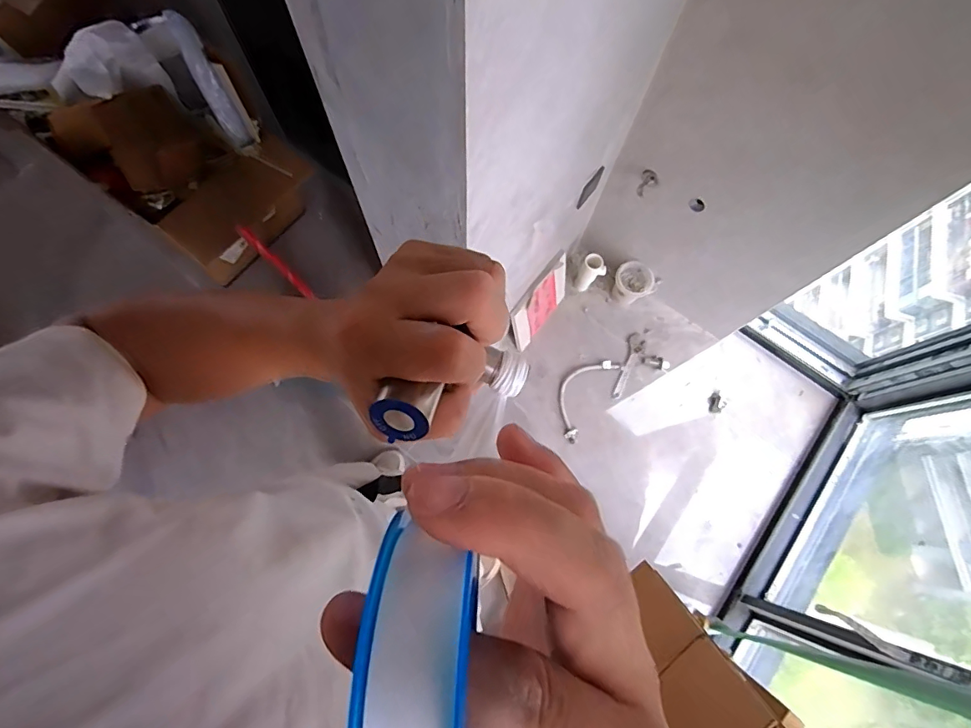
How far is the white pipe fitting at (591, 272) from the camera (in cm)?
161.3
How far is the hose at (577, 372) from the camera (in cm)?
159.8
